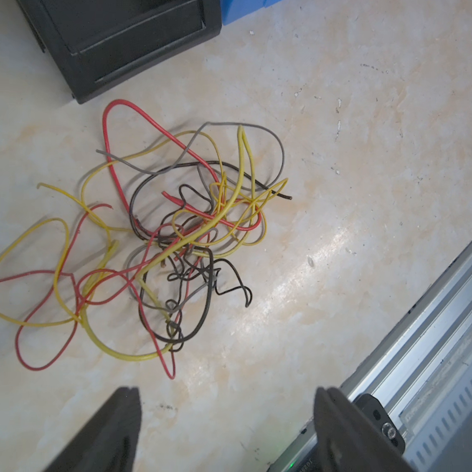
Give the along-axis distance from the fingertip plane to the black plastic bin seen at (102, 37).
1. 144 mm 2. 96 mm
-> 1. 144 mm
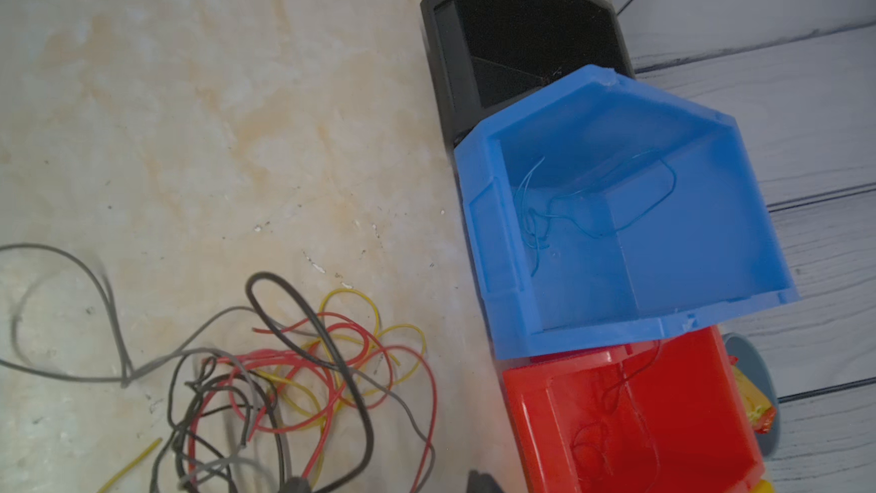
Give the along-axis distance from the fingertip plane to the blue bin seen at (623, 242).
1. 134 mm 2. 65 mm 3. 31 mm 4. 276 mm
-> 4. 276 mm
